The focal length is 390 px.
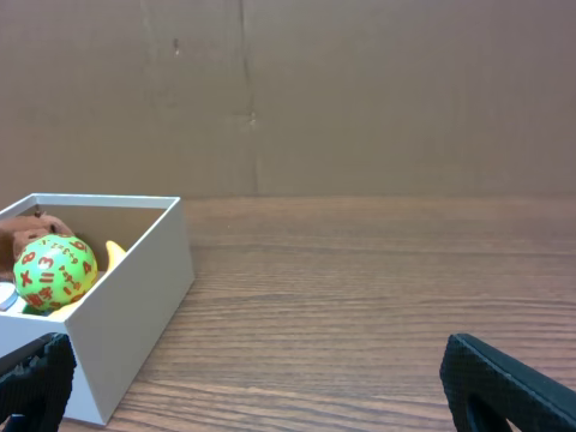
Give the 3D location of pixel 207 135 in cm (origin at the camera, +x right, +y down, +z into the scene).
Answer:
(-12.8, -12.7, 60.1)

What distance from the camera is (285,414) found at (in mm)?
285

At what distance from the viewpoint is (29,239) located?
33.0 cm

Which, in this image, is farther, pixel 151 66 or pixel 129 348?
pixel 151 66

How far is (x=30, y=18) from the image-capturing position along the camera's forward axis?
0.535 metres

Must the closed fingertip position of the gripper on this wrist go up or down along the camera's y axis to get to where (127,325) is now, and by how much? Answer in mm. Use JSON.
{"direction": "down", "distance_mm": 52}

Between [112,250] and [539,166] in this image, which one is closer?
[112,250]

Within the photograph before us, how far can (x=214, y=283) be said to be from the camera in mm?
432

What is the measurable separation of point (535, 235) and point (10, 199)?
0.838 meters

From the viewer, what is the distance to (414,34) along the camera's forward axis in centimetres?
52.4

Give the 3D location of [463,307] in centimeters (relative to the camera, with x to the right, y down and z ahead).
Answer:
(16.6, 8.8, 38.7)

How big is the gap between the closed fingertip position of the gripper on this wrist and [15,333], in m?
0.219

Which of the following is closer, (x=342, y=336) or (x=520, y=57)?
(x=342, y=336)

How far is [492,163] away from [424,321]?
33.3 centimetres

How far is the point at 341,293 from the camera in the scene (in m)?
0.412

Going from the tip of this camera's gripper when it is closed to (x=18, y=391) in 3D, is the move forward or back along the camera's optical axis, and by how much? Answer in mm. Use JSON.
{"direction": "back", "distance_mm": 24}

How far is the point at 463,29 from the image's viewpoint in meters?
0.519

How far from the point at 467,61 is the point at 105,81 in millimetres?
518

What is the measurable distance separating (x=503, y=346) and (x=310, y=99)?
0.389m

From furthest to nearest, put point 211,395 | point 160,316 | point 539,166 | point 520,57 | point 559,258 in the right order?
1. point 539,166
2. point 520,57
3. point 559,258
4. point 160,316
5. point 211,395

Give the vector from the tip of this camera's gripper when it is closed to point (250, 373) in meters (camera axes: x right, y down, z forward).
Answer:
(-0.023, 0.095, 0.224)

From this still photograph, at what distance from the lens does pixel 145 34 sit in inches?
21.19

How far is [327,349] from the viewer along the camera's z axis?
341mm

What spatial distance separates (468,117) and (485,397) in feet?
1.832

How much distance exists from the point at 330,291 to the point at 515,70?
392 millimetres

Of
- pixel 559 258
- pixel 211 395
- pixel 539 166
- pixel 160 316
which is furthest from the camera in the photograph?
pixel 539 166

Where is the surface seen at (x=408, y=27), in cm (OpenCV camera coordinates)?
(15.6, -24.7, 52.1)
